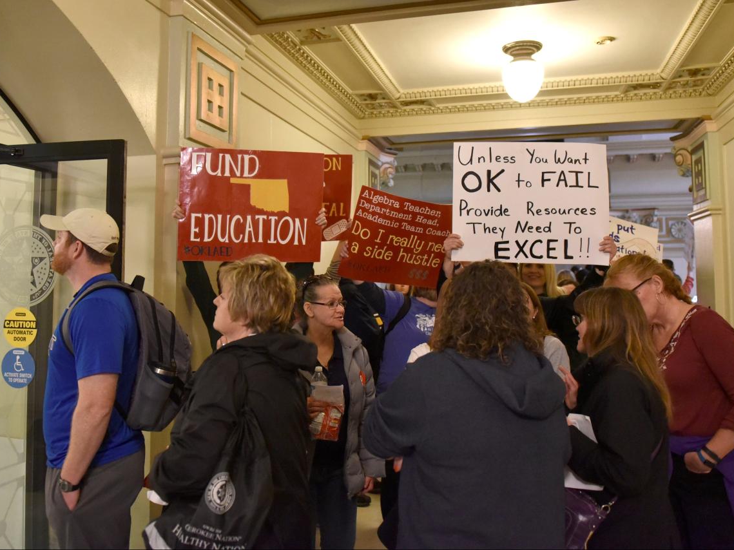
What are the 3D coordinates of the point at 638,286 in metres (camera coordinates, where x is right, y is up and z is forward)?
(0.97, -0.04, 2.38)

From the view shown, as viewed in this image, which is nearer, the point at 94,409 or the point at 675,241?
the point at 94,409

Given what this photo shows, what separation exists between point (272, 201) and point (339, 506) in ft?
4.65

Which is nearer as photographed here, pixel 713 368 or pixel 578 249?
pixel 713 368

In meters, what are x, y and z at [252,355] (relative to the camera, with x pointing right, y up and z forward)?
(-0.30, -0.21, 1.69)

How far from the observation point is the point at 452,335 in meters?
1.62

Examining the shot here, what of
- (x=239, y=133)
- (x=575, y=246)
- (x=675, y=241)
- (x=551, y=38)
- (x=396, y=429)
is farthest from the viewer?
(x=675, y=241)

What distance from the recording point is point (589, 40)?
5.06m

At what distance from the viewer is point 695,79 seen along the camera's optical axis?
592 cm

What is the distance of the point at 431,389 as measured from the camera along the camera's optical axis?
5.07 feet

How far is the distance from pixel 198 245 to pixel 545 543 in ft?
6.90

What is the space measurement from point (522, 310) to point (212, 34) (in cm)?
287

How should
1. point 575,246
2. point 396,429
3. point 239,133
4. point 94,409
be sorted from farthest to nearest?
point 239,133
point 575,246
point 94,409
point 396,429

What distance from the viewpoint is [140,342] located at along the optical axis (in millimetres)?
2119

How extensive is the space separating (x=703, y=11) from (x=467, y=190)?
8.92ft

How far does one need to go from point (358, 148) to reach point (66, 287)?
415 centimetres

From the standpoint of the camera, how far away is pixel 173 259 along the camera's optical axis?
345cm

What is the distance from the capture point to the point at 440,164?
12617mm

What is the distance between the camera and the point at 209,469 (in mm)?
1573

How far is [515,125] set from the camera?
6509mm

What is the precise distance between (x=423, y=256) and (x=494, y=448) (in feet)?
6.50

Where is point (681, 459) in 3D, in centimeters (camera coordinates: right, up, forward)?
(106, -62, 226)

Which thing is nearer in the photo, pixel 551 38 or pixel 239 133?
pixel 239 133
